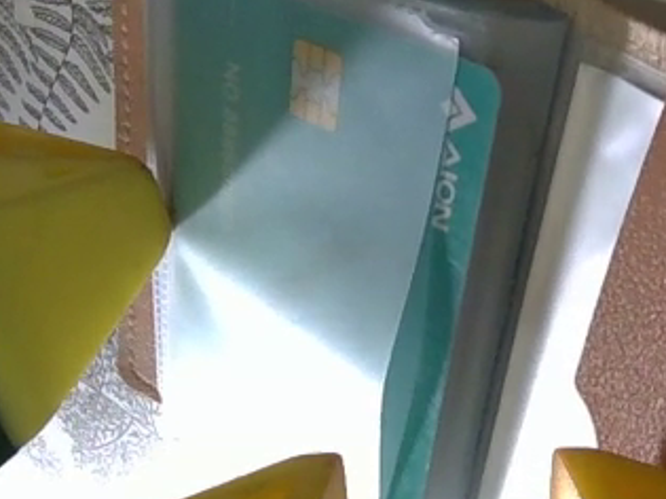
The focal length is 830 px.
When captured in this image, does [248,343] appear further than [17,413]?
Yes

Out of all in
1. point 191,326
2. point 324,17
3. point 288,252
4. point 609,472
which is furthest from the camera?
point 191,326

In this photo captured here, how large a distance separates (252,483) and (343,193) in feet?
0.132

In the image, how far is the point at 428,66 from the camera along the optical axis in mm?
94

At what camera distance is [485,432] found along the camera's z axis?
12.4 centimetres

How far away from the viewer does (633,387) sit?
102 mm

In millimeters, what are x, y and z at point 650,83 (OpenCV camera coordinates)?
(36, -19, 90)

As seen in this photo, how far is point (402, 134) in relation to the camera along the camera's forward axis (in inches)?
3.94

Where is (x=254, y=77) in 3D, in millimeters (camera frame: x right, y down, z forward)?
(-11, -24, 114)

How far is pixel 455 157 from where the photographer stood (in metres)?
0.097

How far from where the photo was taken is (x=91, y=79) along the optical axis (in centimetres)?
16.5

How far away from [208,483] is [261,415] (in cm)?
5.6

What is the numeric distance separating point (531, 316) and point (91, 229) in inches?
2.52

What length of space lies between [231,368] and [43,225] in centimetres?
4.4

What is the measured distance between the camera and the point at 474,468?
129mm

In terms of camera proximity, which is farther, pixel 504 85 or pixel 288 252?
pixel 288 252

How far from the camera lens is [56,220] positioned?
0.119 metres

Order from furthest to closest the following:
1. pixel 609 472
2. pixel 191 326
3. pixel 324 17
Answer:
1. pixel 191 326
2. pixel 324 17
3. pixel 609 472

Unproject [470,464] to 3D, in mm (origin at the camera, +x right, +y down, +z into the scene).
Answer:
(21, 32, 127)

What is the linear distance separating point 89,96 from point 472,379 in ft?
0.321

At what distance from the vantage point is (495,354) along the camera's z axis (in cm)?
11.5

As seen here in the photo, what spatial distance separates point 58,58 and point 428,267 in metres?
0.101

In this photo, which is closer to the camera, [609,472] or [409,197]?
[609,472]
